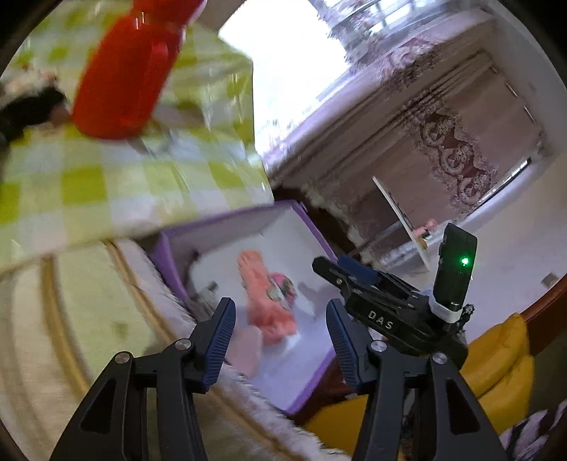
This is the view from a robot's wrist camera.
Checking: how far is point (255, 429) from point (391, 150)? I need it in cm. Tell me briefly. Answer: Around 179.1 centimetres, point to point.
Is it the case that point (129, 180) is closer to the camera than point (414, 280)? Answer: Yes
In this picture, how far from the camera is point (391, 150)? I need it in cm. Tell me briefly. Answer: Approximately 147.7 centimetres.
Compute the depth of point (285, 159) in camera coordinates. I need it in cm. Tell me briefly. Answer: The camera is 122.7 centimetres from point (285, 159).
